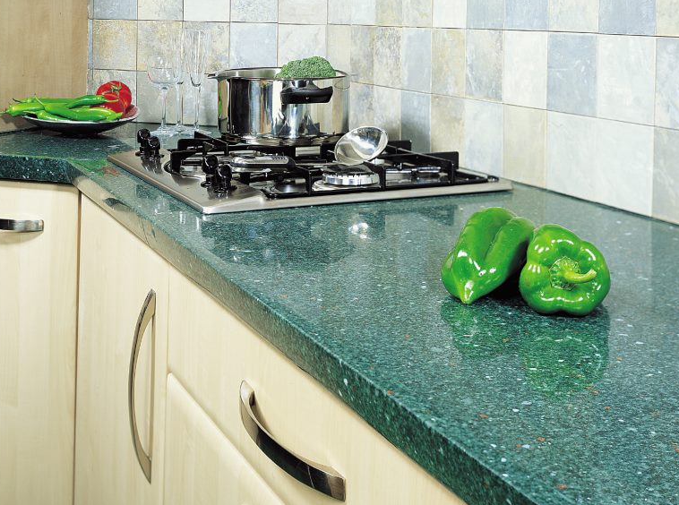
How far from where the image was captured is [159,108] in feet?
8.06

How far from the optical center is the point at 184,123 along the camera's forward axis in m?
2.45

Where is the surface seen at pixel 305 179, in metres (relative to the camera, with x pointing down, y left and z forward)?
(-0.13, 0.06, 1.53)

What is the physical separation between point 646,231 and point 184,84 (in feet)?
4.83

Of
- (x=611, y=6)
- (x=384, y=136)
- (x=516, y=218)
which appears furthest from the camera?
(x=384, y=136)

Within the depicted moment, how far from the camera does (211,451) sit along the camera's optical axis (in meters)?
1.07

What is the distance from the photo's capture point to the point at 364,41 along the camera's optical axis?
7.19 feet

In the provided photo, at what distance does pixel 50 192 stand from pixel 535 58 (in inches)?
38.0

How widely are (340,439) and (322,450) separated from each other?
0.13ft

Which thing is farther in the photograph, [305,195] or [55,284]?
[55,284]

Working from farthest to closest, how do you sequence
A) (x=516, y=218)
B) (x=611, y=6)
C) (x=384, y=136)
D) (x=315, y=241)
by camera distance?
1. (x=384, y=136)
2. (x=611, y=6)
3. (x=315, y=241)
4. (x=516, y=218)

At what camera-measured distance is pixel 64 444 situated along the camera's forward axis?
5.91 feet

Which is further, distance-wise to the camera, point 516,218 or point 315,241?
point 315,241

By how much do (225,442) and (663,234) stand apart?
0.69 m

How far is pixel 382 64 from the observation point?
6.94 ft

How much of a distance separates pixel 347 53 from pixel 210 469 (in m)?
1.44

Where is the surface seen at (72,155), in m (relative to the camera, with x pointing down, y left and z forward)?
(-0.20, 0.54, 1.81)

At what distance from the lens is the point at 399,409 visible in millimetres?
645

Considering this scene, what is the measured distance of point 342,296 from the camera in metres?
0.92

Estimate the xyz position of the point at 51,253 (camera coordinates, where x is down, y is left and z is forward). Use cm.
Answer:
(0, 57, 178)

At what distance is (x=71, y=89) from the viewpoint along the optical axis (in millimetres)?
2404

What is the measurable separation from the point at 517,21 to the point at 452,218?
51 centimetres

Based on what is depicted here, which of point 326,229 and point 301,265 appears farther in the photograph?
point 326,229
